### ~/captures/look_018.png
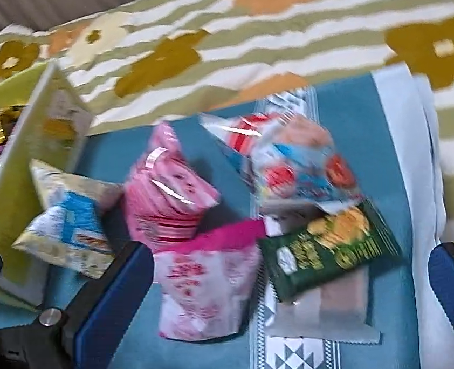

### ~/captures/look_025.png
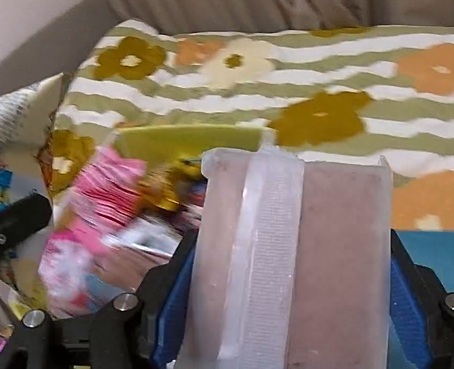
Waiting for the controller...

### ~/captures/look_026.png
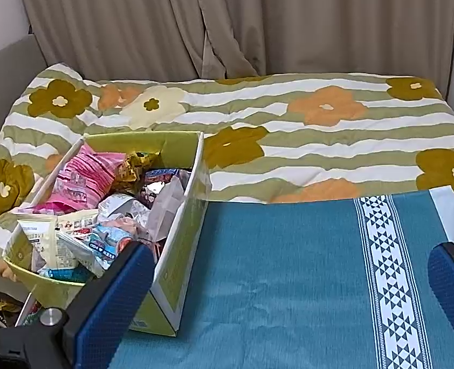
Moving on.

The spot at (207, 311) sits 42.6cm from the camera.
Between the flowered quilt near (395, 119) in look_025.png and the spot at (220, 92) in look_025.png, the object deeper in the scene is the spot at (220, 92) in look_025.png.
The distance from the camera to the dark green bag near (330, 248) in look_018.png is 22.4cm.
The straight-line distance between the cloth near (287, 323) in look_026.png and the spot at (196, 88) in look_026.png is 113.5cm.
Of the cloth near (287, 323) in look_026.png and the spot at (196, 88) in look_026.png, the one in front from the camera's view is the cloth near (287, 323) in look_026.png.
